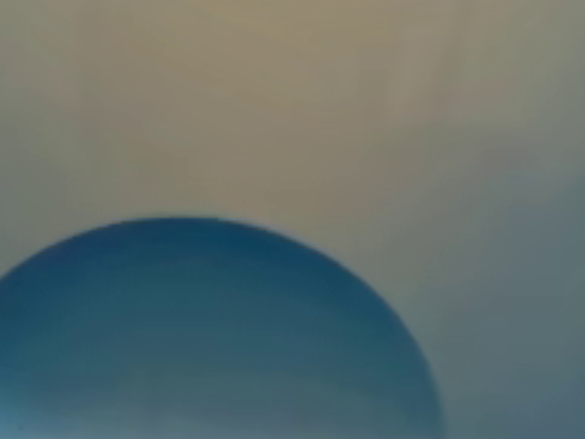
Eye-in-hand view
[request] How far is the surface at (331, 261) from where the picture was taken? Measure in cm.
[reply] about 7.6 cm
[request] Depth reading at the surface at (480, 304)? Measure in cm.
[reply] about 7.8 cm
[request] does the surface at (156, 22) sit further than 3.1 cm away from the lens
Reply YES or NO.
[reply] YES
[request] From where this photo was taken, how far away is the surface at (37, 292)? Measure in cm.
[reply] about 7.5 cm
